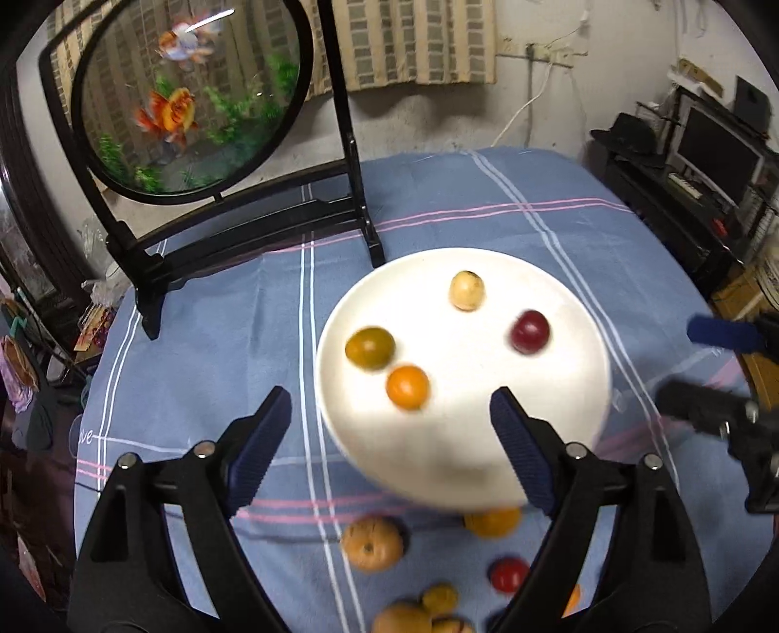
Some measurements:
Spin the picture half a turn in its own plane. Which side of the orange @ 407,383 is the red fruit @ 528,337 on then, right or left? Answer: left
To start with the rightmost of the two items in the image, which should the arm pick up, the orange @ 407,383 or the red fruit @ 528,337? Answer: the red fruit
